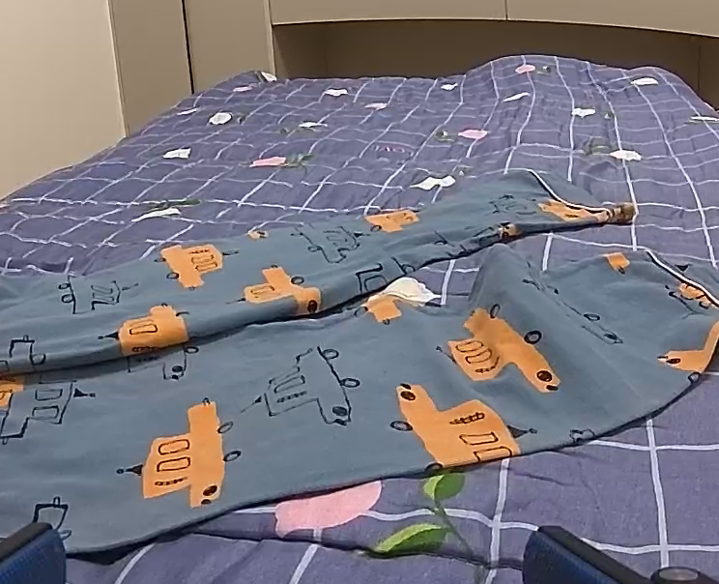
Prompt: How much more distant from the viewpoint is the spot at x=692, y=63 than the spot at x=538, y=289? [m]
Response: 1.463m

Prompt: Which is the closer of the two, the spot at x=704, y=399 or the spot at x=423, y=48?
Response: The spot at x=704, y=399

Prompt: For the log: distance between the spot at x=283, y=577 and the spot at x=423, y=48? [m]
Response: 2.039m

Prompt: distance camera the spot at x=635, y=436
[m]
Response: 0.313m

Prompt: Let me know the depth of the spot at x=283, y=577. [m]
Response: 0.238m

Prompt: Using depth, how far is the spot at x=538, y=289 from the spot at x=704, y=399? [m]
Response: 0.117m

